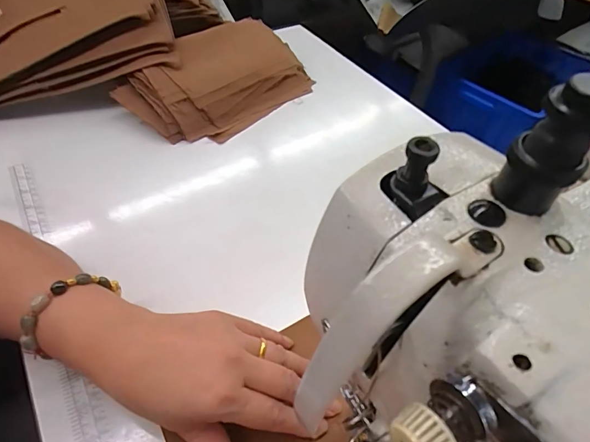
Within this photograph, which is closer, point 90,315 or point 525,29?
point 90,315

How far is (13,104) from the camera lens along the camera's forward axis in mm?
482

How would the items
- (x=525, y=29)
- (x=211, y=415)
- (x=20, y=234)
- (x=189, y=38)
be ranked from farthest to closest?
(x=525, y=29)
(x=189, y=38)
(x=20, y=234)
(x=211, y=415)

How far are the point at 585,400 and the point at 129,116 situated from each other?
1.735ft

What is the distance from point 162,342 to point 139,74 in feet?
1.22

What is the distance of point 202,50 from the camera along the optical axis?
0.53 metres

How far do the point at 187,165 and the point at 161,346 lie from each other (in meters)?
0.31

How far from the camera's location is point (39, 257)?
0.31 meters

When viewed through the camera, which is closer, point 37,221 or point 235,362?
point 235,362

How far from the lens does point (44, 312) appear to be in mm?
263

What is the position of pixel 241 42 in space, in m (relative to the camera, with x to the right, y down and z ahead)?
(-0.076, -0.250, 0.545)

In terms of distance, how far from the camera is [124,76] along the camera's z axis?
498 millimetres

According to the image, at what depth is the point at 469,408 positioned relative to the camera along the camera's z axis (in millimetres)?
93

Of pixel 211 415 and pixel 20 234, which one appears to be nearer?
pixel 211 415

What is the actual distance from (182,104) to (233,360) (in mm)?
349

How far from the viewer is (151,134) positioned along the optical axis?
1.595 feet

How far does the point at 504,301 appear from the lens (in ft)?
0.34

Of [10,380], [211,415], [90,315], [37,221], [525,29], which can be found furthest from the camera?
[525,29]

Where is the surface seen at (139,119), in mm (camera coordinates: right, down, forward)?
(-201, -131, 498)

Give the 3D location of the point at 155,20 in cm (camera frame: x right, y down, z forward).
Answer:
(-18.4, -26.4, 51.0)

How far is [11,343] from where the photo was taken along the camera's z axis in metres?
0.46

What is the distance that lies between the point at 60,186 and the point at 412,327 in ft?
1.74

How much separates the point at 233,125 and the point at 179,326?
0.32 metres
